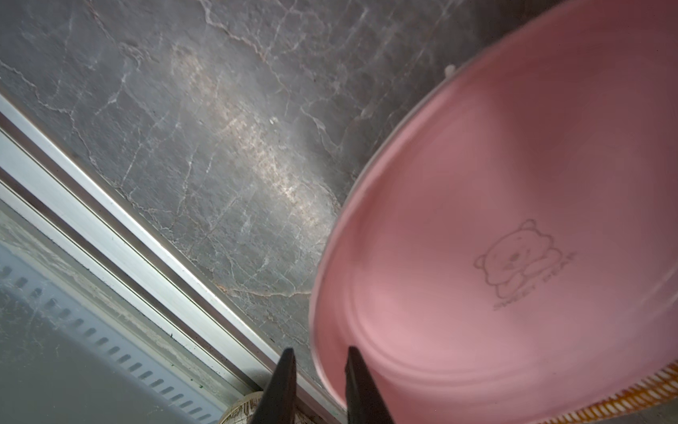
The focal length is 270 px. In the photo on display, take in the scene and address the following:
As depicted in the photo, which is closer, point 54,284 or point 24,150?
point 24,150

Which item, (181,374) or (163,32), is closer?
(163,32)

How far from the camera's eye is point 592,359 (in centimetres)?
15.3

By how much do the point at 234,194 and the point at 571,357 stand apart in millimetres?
198

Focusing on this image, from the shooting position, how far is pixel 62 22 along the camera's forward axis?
10.9 cm

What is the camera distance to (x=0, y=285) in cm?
17.0

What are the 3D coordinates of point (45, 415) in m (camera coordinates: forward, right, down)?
(0.239, -0.287, 0.186)

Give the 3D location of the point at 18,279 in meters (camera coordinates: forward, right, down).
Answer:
(0.168, -0.223, 0.044)

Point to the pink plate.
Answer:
(519, 249)

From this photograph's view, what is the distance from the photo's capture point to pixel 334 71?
0.393 feet

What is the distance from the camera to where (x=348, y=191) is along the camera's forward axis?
14.6 cm

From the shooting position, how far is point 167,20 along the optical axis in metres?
0.110

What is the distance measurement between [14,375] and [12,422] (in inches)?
3.34

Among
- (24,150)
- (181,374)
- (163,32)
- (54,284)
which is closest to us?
(163,32)

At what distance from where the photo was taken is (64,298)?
0.577 feet

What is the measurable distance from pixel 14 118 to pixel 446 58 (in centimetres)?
21.4

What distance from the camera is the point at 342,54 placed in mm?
117

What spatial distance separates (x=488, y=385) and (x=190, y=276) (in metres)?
0.189
